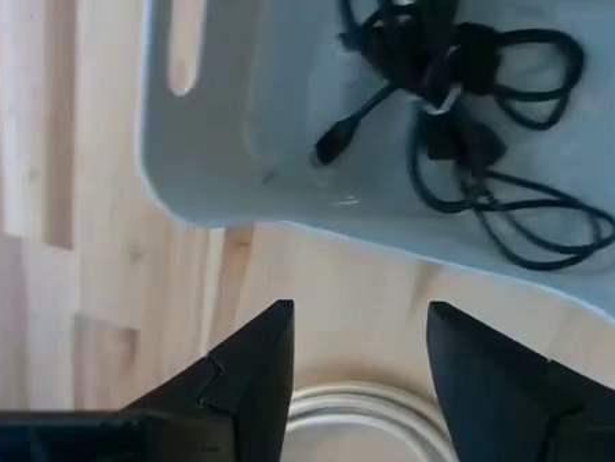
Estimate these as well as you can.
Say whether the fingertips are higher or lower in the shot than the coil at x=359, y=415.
The fingertips are higher in the shot.
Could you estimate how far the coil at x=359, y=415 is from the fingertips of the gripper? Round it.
Measured from the fingertips, the coil at x=359, y=415 is 15cm away.
